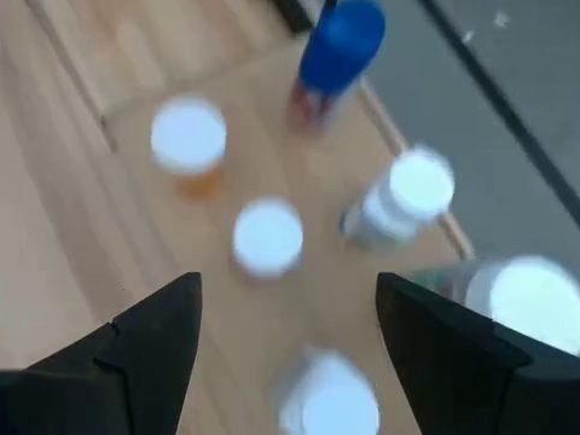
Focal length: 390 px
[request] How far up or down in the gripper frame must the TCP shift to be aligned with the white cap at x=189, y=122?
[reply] Up 2.8 centimeters
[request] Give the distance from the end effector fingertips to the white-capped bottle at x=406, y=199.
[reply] 13.6 centimeters
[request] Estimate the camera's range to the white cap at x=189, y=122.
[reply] 23.5 centimeters
